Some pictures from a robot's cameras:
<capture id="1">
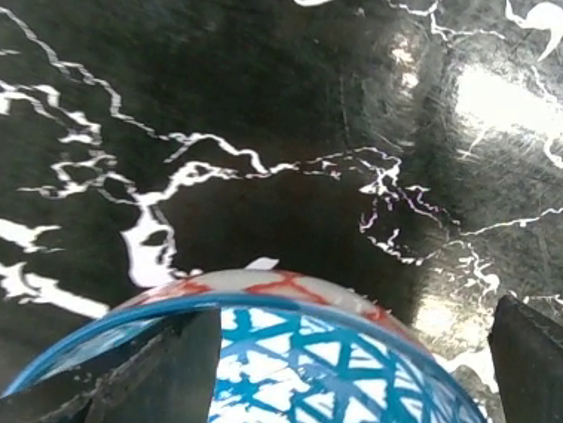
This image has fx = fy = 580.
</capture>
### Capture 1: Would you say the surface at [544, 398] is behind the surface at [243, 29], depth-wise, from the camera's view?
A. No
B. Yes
A

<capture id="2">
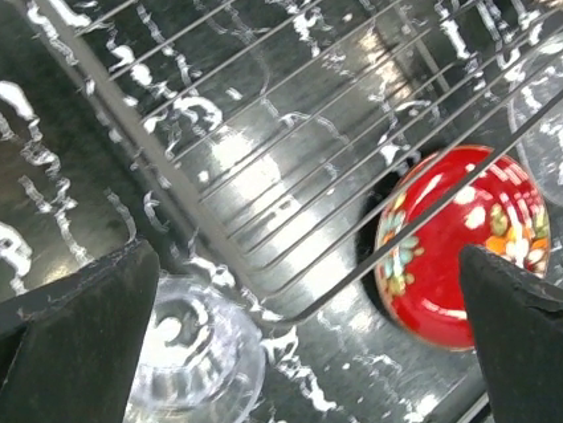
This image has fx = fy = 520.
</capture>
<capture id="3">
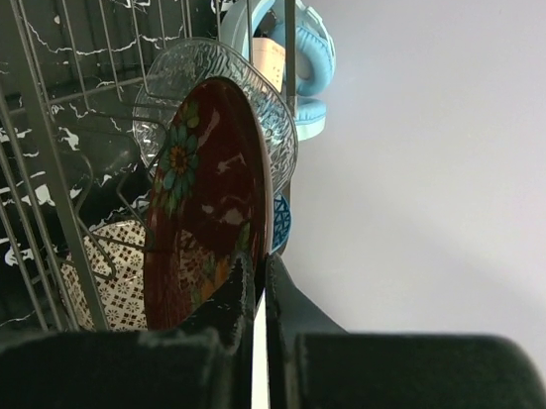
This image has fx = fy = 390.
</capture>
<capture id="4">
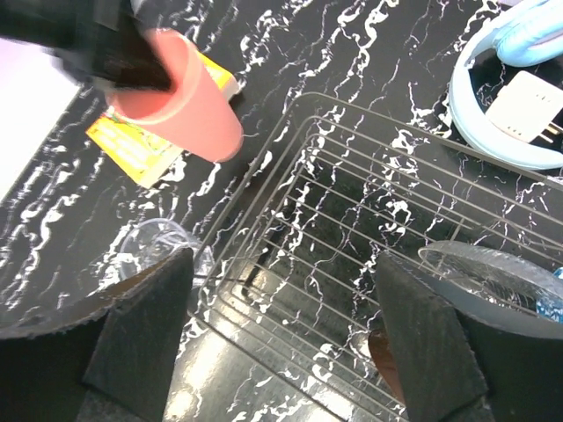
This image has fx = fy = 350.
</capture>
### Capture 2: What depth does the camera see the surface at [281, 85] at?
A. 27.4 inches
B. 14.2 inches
B

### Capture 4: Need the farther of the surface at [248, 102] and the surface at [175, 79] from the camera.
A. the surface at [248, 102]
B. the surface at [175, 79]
A

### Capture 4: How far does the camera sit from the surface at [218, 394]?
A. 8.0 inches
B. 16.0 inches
B

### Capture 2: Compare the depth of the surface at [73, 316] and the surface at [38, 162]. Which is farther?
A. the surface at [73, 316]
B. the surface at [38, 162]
B

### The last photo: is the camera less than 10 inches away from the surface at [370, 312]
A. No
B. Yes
A

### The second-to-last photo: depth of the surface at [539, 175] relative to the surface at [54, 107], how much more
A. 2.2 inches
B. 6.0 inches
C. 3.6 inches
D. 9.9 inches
D

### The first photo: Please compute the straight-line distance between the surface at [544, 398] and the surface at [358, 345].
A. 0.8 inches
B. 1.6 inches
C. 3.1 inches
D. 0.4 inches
C

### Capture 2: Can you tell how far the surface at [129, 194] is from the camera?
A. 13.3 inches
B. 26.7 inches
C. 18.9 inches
A

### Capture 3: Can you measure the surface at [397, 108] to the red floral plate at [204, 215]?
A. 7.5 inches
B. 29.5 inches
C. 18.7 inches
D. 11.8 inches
C

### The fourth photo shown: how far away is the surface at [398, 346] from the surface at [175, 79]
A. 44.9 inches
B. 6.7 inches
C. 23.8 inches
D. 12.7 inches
D

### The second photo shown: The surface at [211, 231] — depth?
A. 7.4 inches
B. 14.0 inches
B

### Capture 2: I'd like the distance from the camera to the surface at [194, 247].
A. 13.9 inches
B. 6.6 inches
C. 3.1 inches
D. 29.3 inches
A

